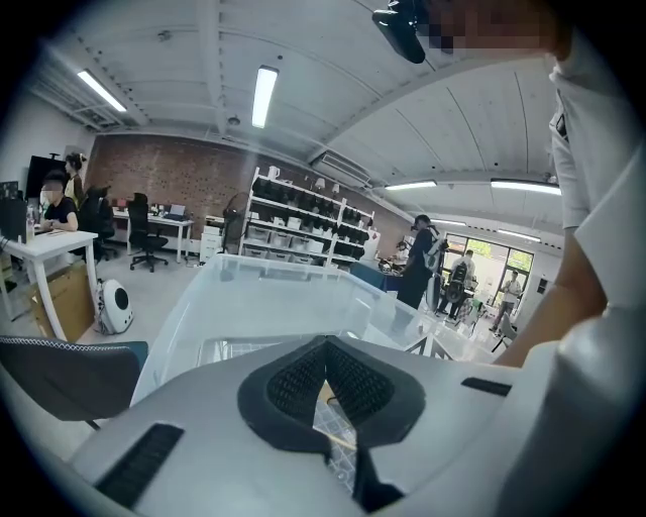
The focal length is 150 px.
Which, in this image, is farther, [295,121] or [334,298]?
[295,121]

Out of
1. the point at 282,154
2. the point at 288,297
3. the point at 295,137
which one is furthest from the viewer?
the point at 282,154

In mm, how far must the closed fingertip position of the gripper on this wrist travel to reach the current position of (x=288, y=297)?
407

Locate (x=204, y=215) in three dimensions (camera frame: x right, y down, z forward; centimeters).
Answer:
(-255.3, -93.3, 275.1)

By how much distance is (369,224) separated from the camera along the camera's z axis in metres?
3.95

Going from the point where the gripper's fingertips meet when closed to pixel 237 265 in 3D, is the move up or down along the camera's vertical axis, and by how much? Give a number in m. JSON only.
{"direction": "up", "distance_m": 0.035}

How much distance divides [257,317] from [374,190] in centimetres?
472.0

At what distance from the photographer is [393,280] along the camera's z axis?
71.83 inches

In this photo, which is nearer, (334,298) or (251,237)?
(334,298)

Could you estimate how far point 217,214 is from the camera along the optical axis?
9.479ft

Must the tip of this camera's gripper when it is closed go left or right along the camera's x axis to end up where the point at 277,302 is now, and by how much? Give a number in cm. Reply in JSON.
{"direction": "left", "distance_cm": 15.6}

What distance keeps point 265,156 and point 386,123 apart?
8.611 ft

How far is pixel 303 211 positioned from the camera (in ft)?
10.20

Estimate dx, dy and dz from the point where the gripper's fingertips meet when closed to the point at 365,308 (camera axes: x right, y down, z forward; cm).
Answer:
(12.4, 9.9, 33.2)

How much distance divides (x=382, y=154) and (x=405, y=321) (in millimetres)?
3301

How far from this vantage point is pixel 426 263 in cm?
154.5

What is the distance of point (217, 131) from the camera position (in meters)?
2.32

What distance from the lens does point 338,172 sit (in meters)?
3.26

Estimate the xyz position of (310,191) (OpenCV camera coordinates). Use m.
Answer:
(-0.259, -1.441, 3.094)

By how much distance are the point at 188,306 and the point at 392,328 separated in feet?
1.39

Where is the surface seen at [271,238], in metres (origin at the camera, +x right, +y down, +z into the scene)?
(-1.046, -0.403, 2.992)

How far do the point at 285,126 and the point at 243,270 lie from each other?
10.385ft

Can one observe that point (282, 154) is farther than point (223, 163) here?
Yes

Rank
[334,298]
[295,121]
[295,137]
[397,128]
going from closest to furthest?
[334,298] < [397,128] < [295,121] < [295,137]

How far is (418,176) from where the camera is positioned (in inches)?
110.93

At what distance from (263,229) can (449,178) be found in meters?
3.77

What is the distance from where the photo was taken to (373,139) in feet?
7.20
